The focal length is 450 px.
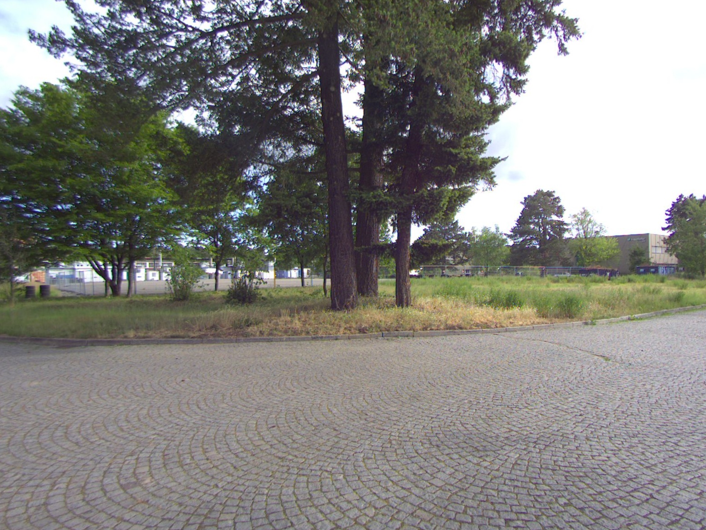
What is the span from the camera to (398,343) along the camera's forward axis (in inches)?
367

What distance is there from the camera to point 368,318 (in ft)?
39.5

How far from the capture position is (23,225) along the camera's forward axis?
66.0 ft

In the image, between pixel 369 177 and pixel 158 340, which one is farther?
pixel 369 177

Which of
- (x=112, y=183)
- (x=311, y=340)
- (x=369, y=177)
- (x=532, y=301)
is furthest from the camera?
(x=112, y=183)

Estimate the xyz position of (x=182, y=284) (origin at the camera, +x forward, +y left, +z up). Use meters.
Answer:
(20.50, 7.77, -0.85)

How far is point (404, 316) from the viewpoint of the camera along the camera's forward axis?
39.9 feet

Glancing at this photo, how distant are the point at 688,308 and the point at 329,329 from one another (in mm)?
14120

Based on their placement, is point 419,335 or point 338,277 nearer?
point 419,335

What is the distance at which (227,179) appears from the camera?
55.3ft

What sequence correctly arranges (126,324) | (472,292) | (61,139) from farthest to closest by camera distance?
(61,139) > (472,292) > (126,324)

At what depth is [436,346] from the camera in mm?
8869

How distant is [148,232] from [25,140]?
26.1ft

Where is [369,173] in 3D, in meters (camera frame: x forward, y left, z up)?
(16.34, -0.60, 3.16)

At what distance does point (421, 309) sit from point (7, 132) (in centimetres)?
2299

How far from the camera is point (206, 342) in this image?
10052 millimetres

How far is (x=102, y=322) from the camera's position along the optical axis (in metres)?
11.8

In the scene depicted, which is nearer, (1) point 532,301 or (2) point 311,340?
(2) point 311,340

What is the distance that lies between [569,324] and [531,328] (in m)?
1.51

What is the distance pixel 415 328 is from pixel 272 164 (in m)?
8.05

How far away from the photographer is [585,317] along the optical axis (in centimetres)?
1424

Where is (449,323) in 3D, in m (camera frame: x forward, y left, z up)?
(12.18, -2.59, -1.51)

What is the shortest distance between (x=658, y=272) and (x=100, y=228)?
53.6 metres
